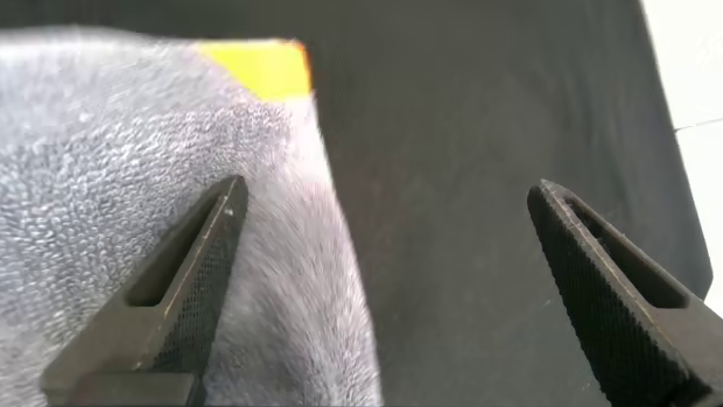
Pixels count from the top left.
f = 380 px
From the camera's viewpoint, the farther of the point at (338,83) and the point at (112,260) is the point at (338,83).
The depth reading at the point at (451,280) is 255 millimeters.
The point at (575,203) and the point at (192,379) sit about 104 millimeters from each other.
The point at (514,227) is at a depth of 303 millimeters.
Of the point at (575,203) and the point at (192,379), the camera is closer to the point at (192,379).
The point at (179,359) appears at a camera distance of 73 millimeters.
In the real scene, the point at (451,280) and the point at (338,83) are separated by 147 millimeters, point to point.
